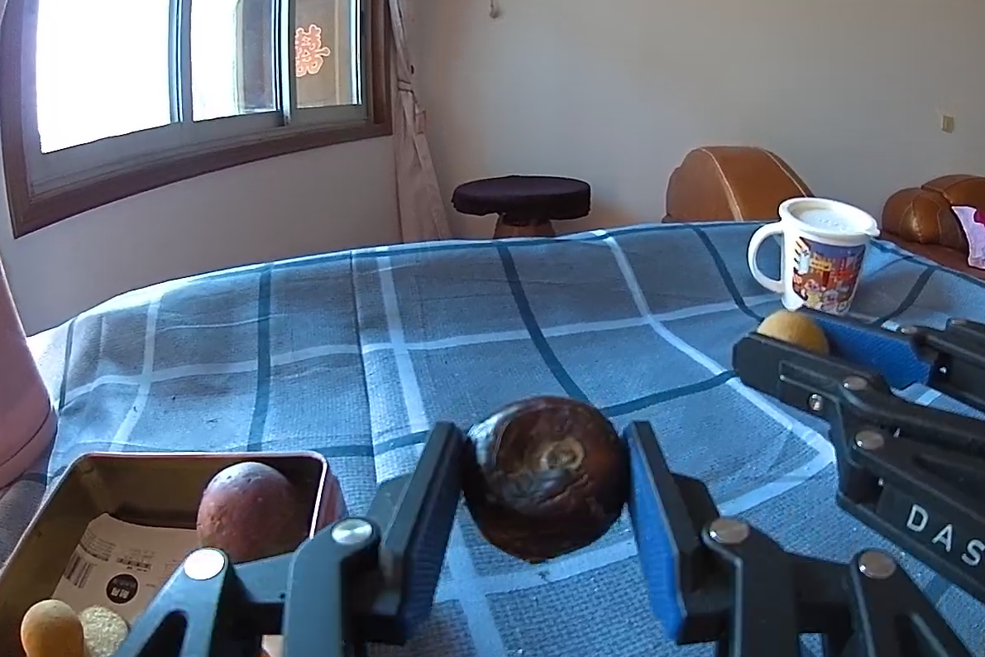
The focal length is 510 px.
[request] The white printed mug at x=828, y=236 needs to end up where the dark brown round fruit at x=547, y=482 is; how far left/right, up/down and forward/back should it go by the camera's axes?
[reply] Left by 24.7 cm / down by 9.9 cm / back by 28.0 cm
[request] Is the dark brown round fruit at x=547, y=482 narrow enough to fit in a gripper that opens to 2 cm? (yes/no)
[reply] No
